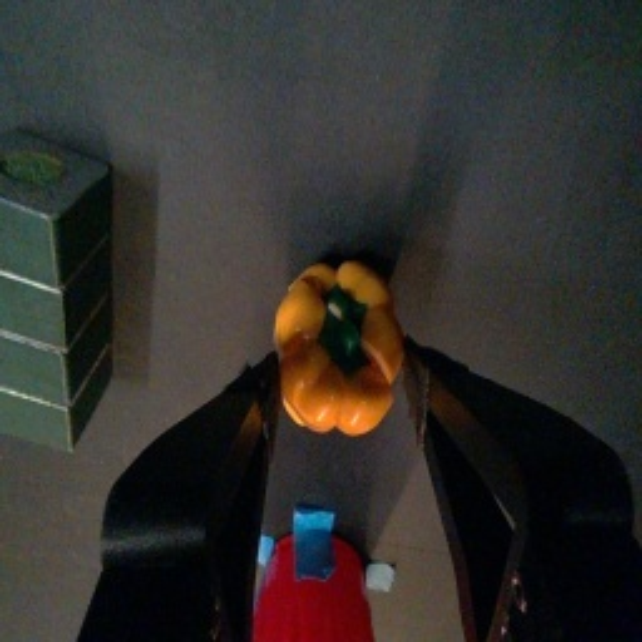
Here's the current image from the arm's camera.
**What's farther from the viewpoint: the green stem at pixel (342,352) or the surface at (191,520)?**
green stem at pixel (342,352)

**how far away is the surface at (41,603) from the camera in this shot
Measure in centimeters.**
30.2

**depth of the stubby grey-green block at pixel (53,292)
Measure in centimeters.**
13.4

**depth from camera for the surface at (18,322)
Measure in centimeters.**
13.9

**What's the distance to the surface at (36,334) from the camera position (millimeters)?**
141

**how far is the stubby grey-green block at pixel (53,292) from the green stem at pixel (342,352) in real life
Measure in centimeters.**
10.1

